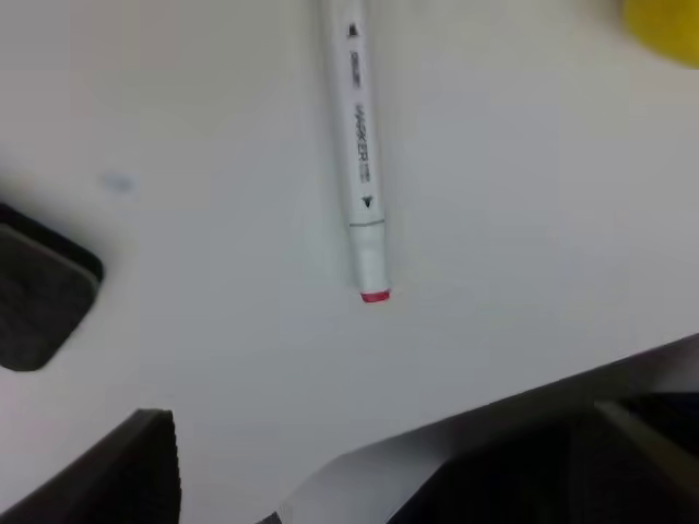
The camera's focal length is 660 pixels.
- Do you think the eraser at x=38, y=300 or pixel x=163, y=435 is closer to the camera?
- pixel x=163, y=435
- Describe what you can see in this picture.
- A white marker with a red end lies on a white surface, with a dark block-like object at the left, part of something yellow at the top right, and dark gripper parts along the bottom edge.
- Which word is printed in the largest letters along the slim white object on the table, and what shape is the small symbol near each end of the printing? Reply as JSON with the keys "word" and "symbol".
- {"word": "MARKER", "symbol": "triangle"}
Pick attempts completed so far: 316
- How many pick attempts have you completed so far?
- I have completed 316 pick attempts so far.
